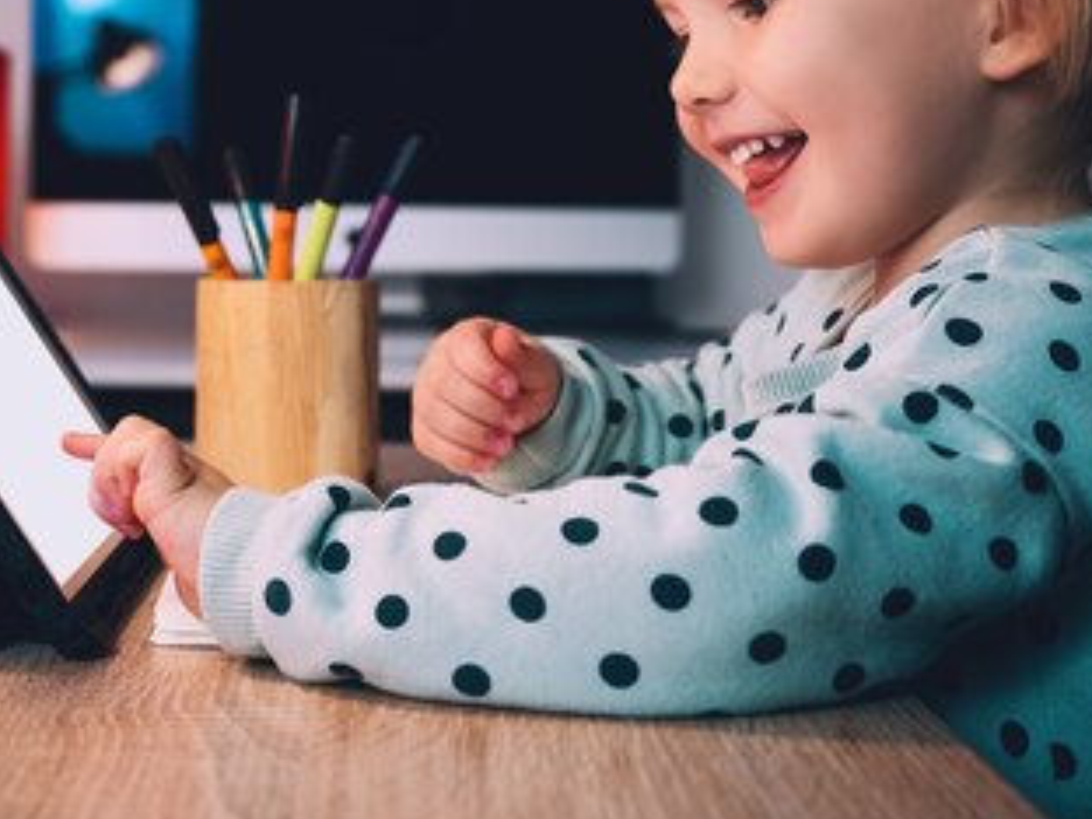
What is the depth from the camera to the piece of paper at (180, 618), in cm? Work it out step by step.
Opposite edges: (164, 581), (214, 647)
Physical size across the line of sight ≈ 2.8 cm
Size in pixels = sqrt((214 - 164)^2 + (647 - 581)^2) = 83 px
Focal length ≈ 1660 px
Distance = focal length * physical size / size in pixels = 1660 * 2.8 / 83 = 56.0 cm
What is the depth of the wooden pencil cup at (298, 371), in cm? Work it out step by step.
Opposite edges: (283, 280), (283, 492)
Physical size across the line of sight ≈ 8.6 cm
Size in pixels = 492 - 280 = 212 px
Distance = focal length * physical size / size in pixels = 1660 * 8.6 / 212 = 67.3 cm
